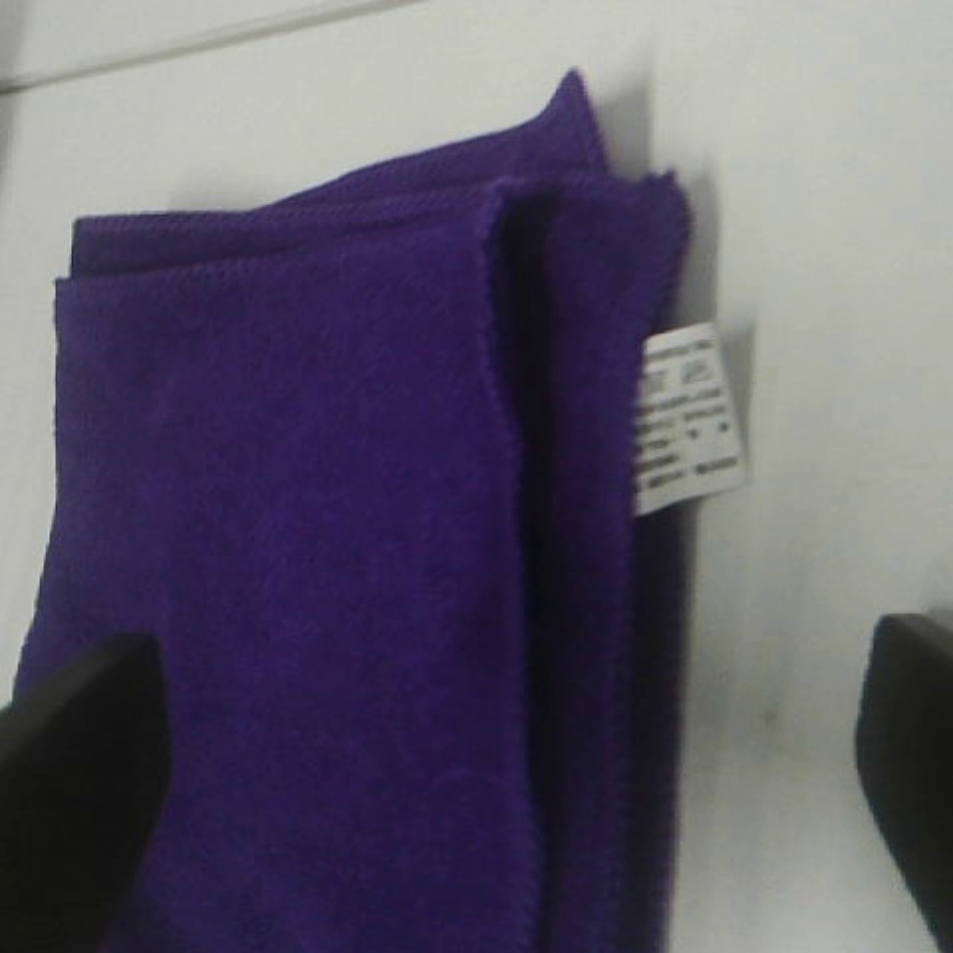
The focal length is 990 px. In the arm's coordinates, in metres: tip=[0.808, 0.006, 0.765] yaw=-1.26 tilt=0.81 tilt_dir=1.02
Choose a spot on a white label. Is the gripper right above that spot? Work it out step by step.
White label: at (687, 423)
Going straight down, the gripper lands at: (681, 691)
Error right in the picture ≈ 0.004 m
Error up in the picture ≈ 0.044 m
Picture right, in the arm's axes = (cos(yaw), sin(yaw)) = (cos(-1.26), sin(-1.26)) = (0.306, -0.952)
Picture up, in the arm's axes = (-sin(yaw), cos(yaw)) = (0.952, 0.306)
Move = error right * picture right + error up * picture up = 0.004 * (0.306, -0.952) + 0.044 * (0.952, 0.306) = (0.043, 0.010) m
Goal = tip + move = (0.808, 0.006) + (0.043, 0.010) = (0.851, 0.016) m
Length of the move = sqrt(0.043^2 + 0.010^2) = 0.044 m
Lined up (within 0.02 m)? 0.044 >= 0.02, so no
